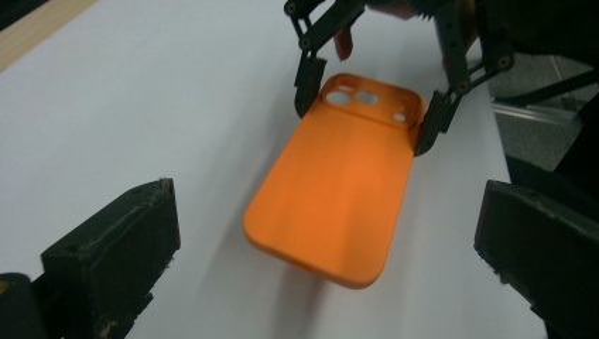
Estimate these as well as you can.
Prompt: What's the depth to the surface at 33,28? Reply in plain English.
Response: From where the picture was taken, the surface at 33,28 is about 39.7 cm away.

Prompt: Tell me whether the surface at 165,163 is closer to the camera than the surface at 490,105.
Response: yep

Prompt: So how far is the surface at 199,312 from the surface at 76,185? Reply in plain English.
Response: Between the surface at 199,312 and the surface at 76,185, the distance is 14.4 cm.

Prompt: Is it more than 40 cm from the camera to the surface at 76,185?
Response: nope

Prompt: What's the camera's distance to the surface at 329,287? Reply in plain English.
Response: The surface at 329,287 lies at roughly 20.3 cm from the camera.

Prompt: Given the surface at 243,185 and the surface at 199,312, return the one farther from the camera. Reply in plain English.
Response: Of the surface at 243,185 and the surface at 199,312, the more remote from the camera is the surface at 243,185.

